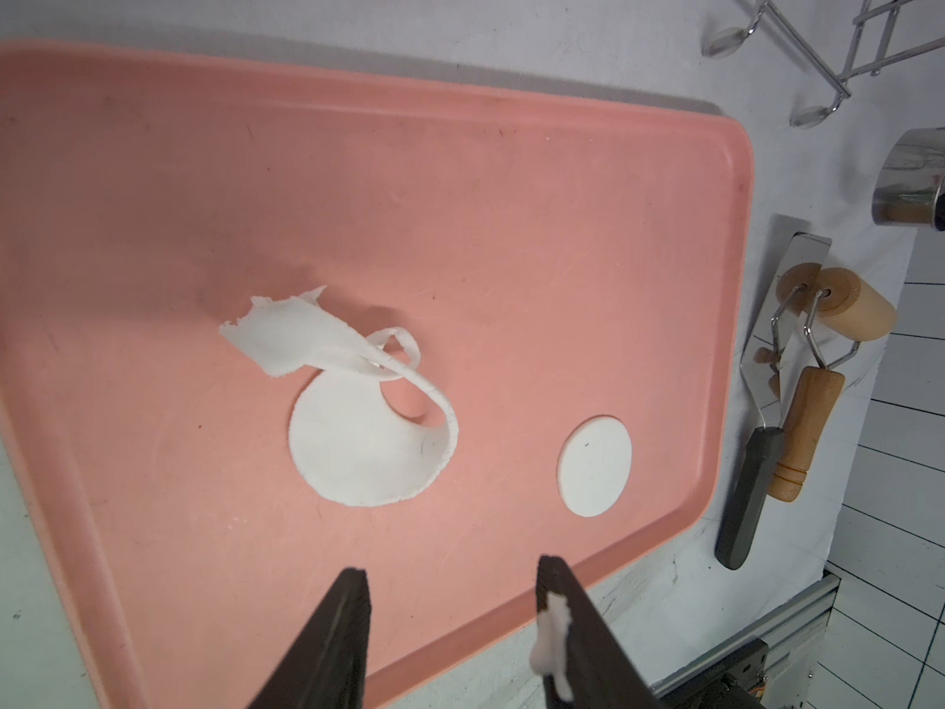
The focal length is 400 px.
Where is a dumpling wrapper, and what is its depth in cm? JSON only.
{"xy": [370, 459], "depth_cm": 18.3}
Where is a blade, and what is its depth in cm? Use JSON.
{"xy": [807, 252], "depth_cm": 30.8}
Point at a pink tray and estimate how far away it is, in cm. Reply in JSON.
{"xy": [137, 188], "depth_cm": 13.1}
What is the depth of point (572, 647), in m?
0.069
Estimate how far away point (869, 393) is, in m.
0.469
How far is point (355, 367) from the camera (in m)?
0.159
